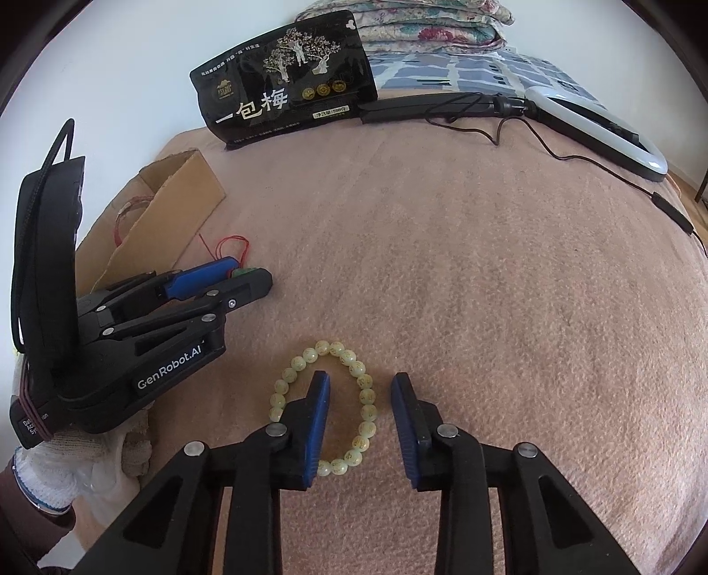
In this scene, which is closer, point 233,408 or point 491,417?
point 491,417

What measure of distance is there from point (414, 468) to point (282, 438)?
1.55 inches

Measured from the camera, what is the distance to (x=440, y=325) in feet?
0.434

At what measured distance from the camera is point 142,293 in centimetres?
13.5

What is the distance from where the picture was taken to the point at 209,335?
0.106 metres

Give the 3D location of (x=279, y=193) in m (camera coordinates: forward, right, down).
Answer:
(0.223, -0.069, -0.102)

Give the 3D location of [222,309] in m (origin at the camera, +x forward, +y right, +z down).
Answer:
(0.131, -0.070, 0.001)

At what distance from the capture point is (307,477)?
6.2cm

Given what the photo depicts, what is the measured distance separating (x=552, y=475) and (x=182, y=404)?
0.188m

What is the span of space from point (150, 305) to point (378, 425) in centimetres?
15.8

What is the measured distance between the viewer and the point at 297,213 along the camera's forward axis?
201 mm

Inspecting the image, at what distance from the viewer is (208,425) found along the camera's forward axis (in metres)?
0.130

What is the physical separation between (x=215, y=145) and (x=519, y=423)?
526mm

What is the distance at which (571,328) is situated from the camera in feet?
0.372

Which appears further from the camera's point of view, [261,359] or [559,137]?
[559,137]

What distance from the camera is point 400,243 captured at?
164 mm

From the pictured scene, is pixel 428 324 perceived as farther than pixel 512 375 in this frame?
Yes
